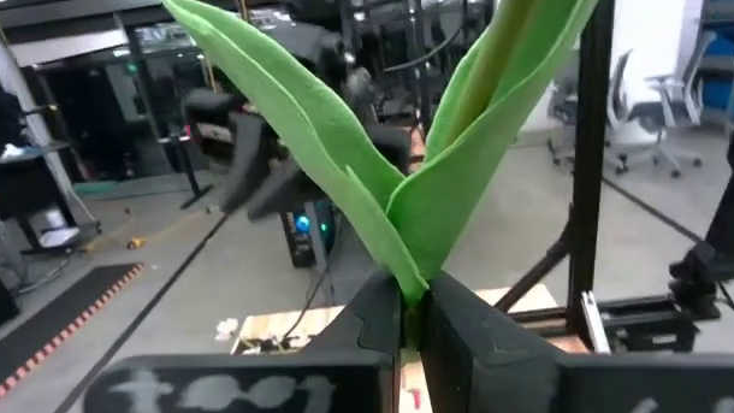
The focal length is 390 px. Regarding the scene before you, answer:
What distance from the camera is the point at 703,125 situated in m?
4.178

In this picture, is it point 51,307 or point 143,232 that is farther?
point 143,232

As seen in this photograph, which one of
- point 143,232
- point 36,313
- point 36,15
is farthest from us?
point 36,15

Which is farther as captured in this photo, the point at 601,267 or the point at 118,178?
the point at 118,178

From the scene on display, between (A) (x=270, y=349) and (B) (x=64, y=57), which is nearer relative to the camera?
(A) (x=270, y=349)

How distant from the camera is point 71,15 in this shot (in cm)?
442.2

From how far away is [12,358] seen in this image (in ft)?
7.710

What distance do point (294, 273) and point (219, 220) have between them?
1.472 m

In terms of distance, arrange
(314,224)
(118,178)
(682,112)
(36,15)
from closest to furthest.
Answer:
(314,224)
(682,112)
(36,15)
(118,178)

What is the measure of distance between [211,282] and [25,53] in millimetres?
4040

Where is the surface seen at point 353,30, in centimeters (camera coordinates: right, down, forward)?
(-1.1, -14.7, 32.7)

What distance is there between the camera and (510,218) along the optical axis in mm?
3152

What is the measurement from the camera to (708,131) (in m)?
4.196

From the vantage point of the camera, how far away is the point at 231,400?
0.036 meters

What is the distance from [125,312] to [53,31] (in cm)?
385.9

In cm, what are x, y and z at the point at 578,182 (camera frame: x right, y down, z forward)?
(36.8, -4.2, 66.9)

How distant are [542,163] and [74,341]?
14.338 feet

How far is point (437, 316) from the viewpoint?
0.075m

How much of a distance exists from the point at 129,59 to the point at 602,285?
5.410m

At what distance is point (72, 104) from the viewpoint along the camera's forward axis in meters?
4.941

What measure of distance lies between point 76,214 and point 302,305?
10.508ft

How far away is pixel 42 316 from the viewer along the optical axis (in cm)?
274.5

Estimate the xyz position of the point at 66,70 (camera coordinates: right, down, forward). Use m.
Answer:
(-3.659, -1.658, 4.803)
